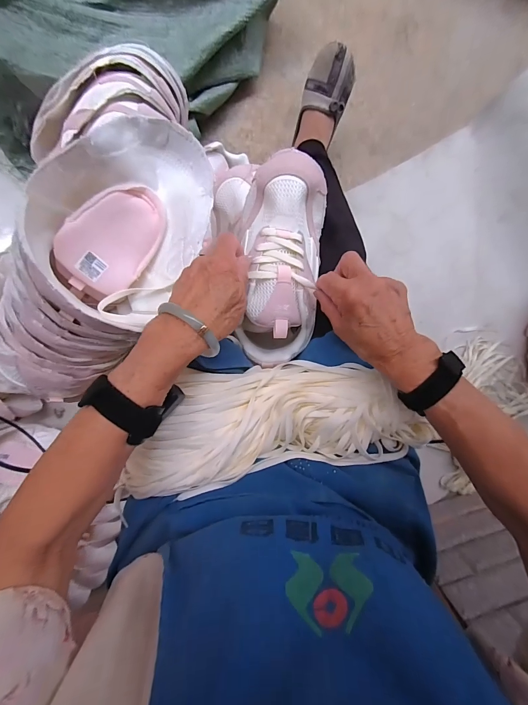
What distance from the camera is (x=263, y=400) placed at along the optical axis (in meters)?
0.383

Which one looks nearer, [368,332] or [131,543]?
[368,332]

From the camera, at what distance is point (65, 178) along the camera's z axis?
30.2 cm

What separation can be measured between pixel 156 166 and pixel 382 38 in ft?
2.389

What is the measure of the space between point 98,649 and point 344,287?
1.081 ft

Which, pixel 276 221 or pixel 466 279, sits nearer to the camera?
pixel 276 221

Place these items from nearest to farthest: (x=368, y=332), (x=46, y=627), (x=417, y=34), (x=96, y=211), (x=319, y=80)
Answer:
(x=46, y=627) < (x=368, y=332) < (x=96, y=211) < (x=319, y=80) < (x=417, y=34)

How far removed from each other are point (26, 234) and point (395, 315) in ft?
1.135

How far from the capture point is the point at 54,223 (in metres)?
0.324

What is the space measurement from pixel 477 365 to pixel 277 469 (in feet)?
2.186

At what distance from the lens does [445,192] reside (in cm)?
73.3

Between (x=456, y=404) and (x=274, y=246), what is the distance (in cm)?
24.3

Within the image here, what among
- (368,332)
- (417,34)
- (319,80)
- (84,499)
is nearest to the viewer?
(84,499)

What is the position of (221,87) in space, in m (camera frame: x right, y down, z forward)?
(-0.087, -0.546, 0.660)

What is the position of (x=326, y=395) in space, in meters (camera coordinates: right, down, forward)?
(0.072, 0.050, 0.368)

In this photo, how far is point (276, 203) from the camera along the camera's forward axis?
355mm

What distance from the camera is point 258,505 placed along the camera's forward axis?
35.0cm

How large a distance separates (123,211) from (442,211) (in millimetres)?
702

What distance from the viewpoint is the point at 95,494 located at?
24.7cm

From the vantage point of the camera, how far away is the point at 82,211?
33.4 cm

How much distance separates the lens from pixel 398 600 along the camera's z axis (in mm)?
228

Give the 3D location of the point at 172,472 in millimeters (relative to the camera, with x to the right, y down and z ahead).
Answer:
(-100, 130, 347)

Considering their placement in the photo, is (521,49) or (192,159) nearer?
(192,159)
